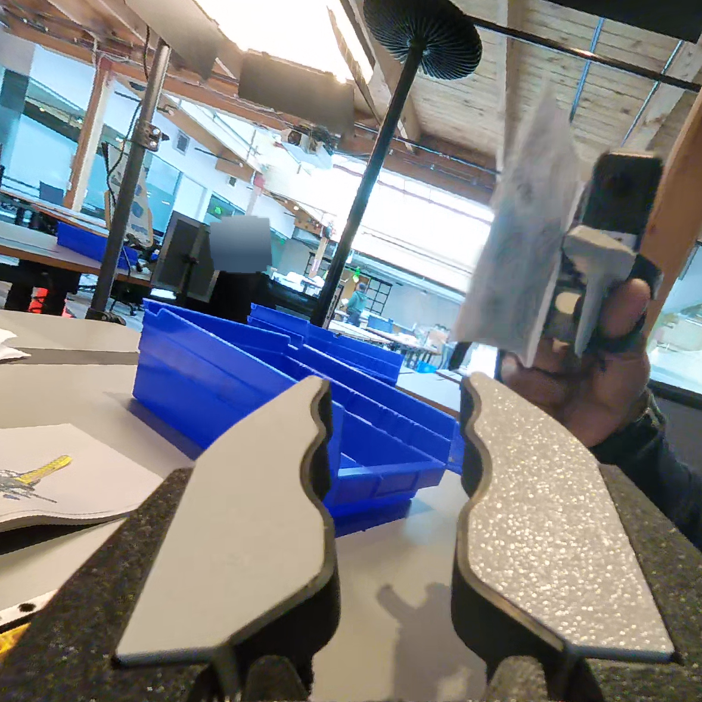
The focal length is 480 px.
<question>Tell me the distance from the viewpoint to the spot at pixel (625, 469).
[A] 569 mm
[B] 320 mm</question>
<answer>[B] 320 mm</answer>
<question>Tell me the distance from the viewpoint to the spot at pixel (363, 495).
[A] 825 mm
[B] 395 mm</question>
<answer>[B] 395 mm</answer>
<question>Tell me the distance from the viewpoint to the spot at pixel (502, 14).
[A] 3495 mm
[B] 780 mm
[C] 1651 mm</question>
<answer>[A] 3495 mm</answer>
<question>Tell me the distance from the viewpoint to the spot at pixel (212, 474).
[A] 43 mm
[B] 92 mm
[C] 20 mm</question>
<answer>[B] 92 mm</answer>
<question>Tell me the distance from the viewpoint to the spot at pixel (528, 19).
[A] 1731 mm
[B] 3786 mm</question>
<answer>[B] 3786 mm</answer>
